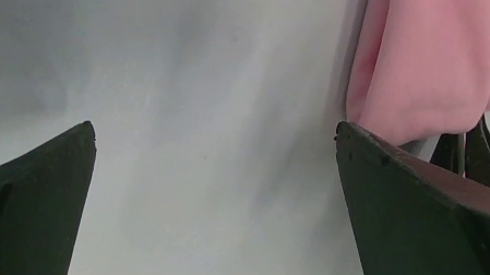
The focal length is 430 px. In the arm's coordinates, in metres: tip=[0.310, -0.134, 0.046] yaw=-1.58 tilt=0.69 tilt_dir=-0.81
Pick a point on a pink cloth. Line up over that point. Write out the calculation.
Pink cloth: at (462, 35)
Spot straight below the gripper: (166, 93)
Error right in the image ≈ 0.153 m
Error up in the image ≈ 0.009 m
Image right, in the arm's axes = (cos(yaw), sin(yaw)) = (cos(-1.58), sin(-1.58)) = (-0.009, -1.000)
Image up, in the arm's axes = (-sin(yaw), cos(yaw)) = (1.000, -0.009)
Move = error right · image right + error up · image up = 0.153 · (-0.009, -1.000) + 0.009 · (1.000, -0.009) = (0.008, -0.153) m
New position = tip + move = (0.310, -0.134) + (0.008, -0.153) = (0.318, -0.287) m
Length of the move = √(0.008² + (-0.153)²) = 0.153 m
Lined up already (within 0.02 m)? 0.153 ≥ 0.02, so no
